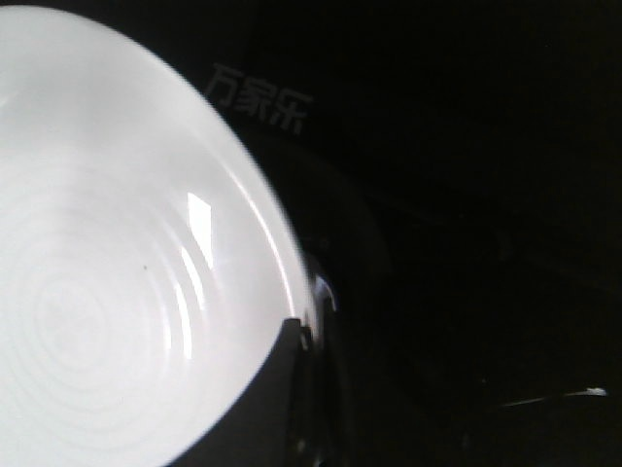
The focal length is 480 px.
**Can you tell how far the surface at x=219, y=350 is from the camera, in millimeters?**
about 132 mm

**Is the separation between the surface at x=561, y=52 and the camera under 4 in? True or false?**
false

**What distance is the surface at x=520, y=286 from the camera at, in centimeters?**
about 15.5 cm

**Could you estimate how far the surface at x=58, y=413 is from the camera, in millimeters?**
about 143 mm

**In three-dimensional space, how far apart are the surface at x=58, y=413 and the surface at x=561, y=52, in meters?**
about 0.192 m

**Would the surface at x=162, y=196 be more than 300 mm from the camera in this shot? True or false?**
false

